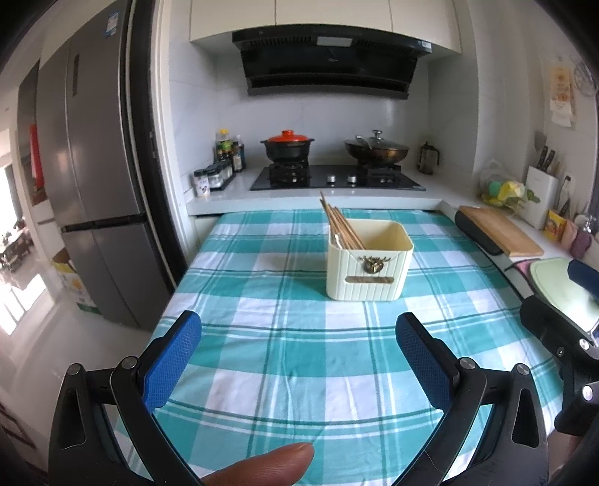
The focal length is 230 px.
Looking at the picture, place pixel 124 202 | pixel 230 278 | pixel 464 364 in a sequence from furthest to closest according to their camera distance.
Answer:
pixel 124 202 → pixel 230 278 → pixel 464 364

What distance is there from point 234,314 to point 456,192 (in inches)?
41.73

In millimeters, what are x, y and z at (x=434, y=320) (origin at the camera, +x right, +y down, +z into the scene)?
(274, 146, 389)

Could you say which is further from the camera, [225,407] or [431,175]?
[431,175]

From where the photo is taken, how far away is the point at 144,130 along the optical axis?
59.4 centimetres

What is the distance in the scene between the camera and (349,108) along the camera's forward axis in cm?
112.0

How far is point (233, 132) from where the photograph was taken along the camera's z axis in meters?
1.194

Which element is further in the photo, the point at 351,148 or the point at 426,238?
the point at 351,148

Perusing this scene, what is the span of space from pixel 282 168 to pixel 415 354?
3.376 feet

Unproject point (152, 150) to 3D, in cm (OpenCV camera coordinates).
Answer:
(-50.4, -33.8, 63.5)

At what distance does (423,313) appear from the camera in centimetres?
40.7

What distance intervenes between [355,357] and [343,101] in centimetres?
127.3

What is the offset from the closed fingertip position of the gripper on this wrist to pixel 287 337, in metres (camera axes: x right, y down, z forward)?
(-0.018, 0.124, 0.256)

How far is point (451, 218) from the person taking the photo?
28.96 inches

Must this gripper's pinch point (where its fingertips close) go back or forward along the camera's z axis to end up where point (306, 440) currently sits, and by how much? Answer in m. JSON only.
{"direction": "forward", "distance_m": 0.098}

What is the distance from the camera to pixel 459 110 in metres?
0.784

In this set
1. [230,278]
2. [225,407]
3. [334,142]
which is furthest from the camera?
[334,142]

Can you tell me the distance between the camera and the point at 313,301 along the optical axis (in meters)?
0.459

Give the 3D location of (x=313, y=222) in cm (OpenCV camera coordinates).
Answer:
(5.2, -8.4, 75.9)

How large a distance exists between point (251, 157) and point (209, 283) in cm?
98.5

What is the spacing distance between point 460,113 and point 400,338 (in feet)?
4.063

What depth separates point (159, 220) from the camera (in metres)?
0.790

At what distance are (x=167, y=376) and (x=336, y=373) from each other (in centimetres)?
30.9

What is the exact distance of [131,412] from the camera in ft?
0.138

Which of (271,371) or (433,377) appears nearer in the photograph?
(433,377)

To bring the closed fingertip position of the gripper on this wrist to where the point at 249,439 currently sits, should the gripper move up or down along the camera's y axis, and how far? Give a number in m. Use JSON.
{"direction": "down", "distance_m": 0.224}

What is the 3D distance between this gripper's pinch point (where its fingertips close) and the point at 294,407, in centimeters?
24.1
